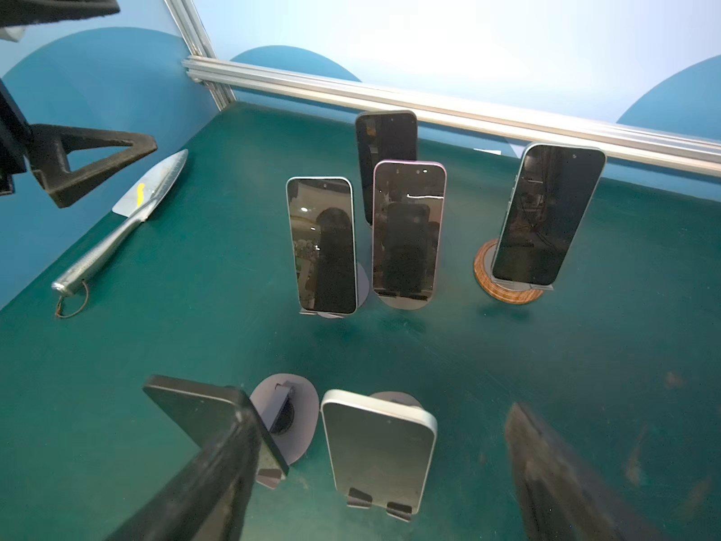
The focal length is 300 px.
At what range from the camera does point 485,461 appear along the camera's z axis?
11.75 inches

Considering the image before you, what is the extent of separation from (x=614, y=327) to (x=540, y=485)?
36.4 centimetres

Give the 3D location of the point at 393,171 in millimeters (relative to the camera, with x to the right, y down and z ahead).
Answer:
(33, -91, 291)

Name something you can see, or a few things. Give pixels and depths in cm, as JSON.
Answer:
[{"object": "white-edged phone", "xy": [380, 450], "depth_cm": 21.1}, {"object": "black phone", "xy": [195, 398], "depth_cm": 19.8}]

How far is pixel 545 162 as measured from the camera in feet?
0.88

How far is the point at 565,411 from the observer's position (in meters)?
0.31

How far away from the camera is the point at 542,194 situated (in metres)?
0.28

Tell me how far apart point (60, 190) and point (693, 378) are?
23.28 inches

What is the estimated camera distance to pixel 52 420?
380mm

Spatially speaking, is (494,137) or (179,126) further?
(179,126)

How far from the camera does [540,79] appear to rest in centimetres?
40.8

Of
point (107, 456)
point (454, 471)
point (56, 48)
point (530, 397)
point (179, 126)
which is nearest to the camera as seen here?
point (454, 471)

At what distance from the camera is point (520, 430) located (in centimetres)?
8.7

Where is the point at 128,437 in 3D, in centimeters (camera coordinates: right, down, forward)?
(-25.2, 17.0, 35.9)

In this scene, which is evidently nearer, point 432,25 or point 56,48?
point 432,25

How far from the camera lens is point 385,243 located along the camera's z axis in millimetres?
326

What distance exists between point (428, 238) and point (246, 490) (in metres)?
0.26

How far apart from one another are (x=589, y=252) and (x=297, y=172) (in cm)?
47.3
